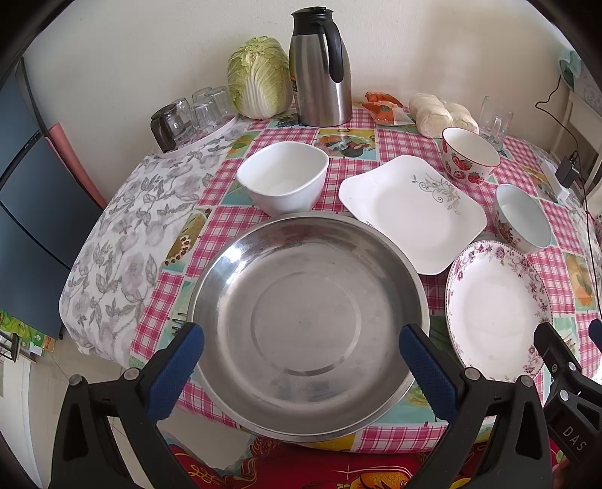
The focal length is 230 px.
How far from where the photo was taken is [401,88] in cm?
46.8

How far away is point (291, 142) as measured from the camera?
308 mm

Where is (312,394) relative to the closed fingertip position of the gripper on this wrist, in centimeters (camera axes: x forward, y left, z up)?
(6.2, -1.2, -9.4)

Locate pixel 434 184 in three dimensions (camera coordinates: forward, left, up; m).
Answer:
(0.292, -0.201, 0.111)

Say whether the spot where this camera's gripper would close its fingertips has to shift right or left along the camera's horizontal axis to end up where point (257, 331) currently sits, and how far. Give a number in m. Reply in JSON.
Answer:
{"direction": "left", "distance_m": 0.044}

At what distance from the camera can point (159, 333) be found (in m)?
0.243

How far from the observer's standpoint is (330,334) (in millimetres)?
223

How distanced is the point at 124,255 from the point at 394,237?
43.6 cm

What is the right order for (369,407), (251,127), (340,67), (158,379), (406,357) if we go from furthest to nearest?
(251,127)
(340,67)
(369,407)
(406,357)
(158,379)

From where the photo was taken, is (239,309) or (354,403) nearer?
(354,403)

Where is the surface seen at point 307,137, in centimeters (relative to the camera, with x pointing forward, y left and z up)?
(41.7, -1.5, 24.2)

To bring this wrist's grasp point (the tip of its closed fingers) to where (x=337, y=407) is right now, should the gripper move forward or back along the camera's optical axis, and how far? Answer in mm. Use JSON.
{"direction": "forward", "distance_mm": 49}

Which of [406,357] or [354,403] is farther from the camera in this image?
[354,403]

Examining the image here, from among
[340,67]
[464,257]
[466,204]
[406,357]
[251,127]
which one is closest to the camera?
[406,357]

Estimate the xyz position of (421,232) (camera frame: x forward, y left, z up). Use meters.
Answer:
(0.265, -0.155, 0.033)

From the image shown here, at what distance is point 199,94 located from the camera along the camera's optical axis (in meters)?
0.499

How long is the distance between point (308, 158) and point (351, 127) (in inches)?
8.16

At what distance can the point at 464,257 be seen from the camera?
217mm

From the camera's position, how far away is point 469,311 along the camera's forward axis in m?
0.203

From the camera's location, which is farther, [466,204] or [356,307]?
[466,204]

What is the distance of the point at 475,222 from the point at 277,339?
0.285m

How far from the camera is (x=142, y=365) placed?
22.3 centimetres

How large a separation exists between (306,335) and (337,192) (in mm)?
208

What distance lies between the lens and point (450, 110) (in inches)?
13.45

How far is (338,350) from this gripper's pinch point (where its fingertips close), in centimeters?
10.6

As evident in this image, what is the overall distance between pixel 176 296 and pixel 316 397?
0.211m

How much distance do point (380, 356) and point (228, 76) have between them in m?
0.602
